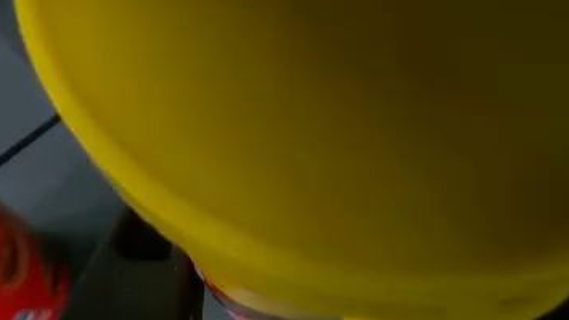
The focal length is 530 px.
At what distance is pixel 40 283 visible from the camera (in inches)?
9.85

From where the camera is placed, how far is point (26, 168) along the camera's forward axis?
0.324 m

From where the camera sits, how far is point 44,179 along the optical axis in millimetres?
322

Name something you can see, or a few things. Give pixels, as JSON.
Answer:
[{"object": "yellow lid", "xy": [394, 57]}]

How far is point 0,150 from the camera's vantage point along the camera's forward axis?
1.073ft

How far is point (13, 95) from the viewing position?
34.3cm

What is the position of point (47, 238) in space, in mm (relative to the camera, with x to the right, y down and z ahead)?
(-140, 46, 309)

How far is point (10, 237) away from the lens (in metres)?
0.218

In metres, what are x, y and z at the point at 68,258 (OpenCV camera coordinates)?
(-0.123, 0.056, 0.299)

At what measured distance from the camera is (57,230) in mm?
310

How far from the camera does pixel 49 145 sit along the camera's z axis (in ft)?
1.087
